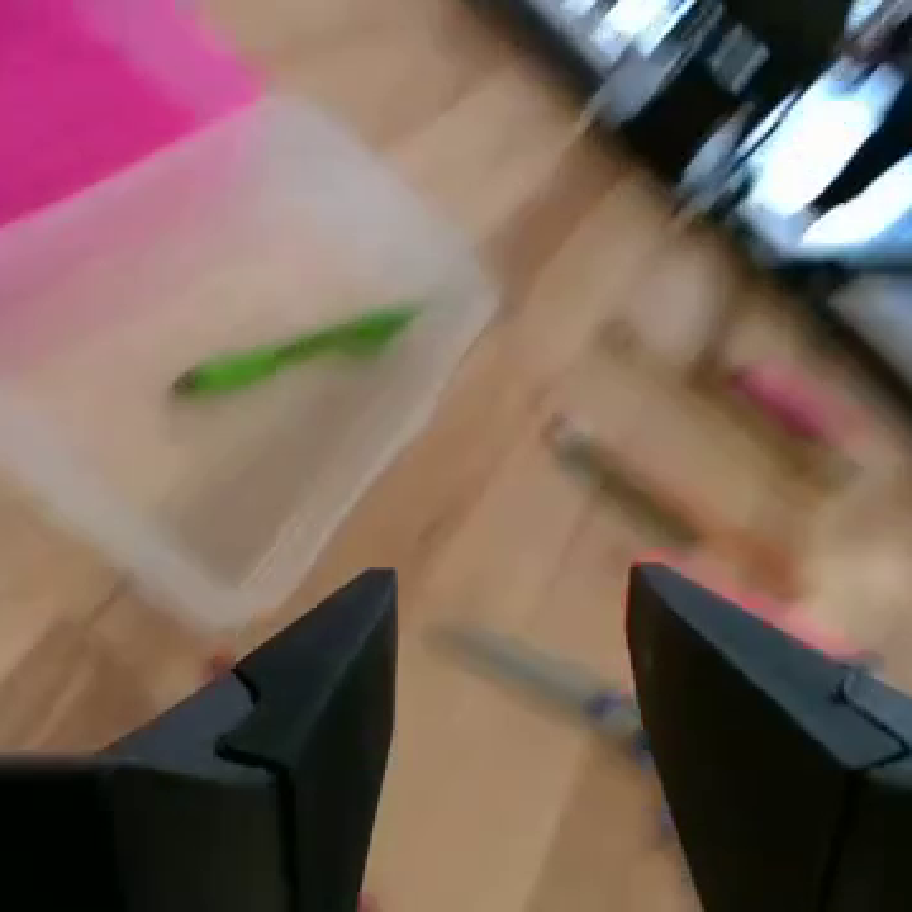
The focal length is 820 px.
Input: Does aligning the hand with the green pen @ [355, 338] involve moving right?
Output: no
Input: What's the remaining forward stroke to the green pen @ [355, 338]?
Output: 9.8 inches or so.
